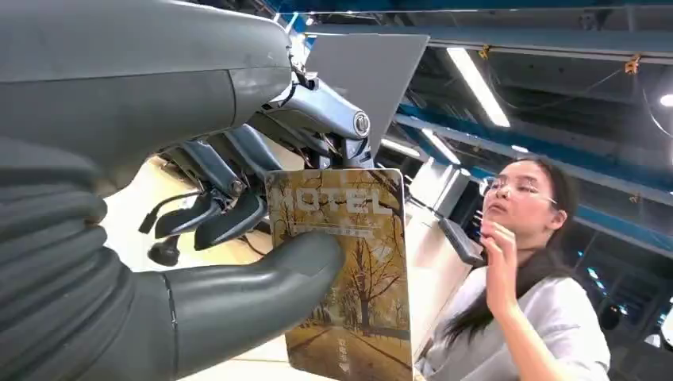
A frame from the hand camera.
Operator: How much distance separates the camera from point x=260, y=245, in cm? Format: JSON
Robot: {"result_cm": 75.0}
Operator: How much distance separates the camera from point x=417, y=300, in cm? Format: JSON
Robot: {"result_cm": 50.9}
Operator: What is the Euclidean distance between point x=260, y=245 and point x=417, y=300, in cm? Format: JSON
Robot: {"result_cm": 38.2}
